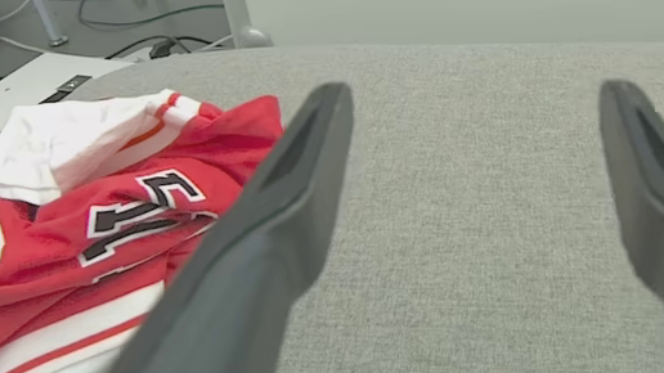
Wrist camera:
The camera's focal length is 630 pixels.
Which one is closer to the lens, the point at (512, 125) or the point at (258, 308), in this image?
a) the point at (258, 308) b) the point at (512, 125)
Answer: a
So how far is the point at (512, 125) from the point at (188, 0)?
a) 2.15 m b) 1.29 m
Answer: b
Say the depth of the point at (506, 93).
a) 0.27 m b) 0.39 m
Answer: b
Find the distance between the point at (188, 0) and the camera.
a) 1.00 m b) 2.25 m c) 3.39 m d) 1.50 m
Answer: d
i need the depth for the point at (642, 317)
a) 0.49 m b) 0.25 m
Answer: b
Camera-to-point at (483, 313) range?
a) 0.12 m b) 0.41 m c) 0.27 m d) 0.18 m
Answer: c
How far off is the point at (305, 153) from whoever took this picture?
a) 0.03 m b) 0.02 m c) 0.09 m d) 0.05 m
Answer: c
